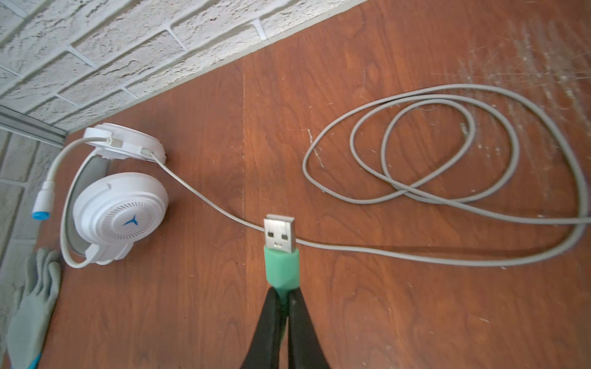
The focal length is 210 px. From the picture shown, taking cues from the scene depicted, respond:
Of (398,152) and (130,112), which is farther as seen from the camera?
(130,112)

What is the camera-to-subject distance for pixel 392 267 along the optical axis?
7.42 inches

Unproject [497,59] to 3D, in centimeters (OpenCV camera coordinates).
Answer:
(20.6, -10.8, 19.9)

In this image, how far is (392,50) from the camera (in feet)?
0.797

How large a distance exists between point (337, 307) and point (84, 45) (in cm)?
53.0

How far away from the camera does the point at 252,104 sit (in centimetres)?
30.6

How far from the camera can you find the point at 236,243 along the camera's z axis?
0.256m

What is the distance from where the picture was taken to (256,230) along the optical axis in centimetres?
25.0

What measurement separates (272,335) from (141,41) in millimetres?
454

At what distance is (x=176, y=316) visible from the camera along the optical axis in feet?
0.858

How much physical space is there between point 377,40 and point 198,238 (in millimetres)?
329

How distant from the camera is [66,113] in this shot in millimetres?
496

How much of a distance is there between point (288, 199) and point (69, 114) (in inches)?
23.72

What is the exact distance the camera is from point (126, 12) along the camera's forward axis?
1.014 ft

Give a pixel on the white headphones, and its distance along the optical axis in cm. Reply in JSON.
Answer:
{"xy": [105, 204], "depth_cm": 23.4}

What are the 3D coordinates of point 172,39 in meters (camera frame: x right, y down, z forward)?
(-0.186, -0.222, 0.351)

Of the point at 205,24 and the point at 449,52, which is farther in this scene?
the point at 205,24

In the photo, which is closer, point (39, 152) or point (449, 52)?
point (449, 52)

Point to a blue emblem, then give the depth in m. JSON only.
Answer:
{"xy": [131, 221], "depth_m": 0.261}
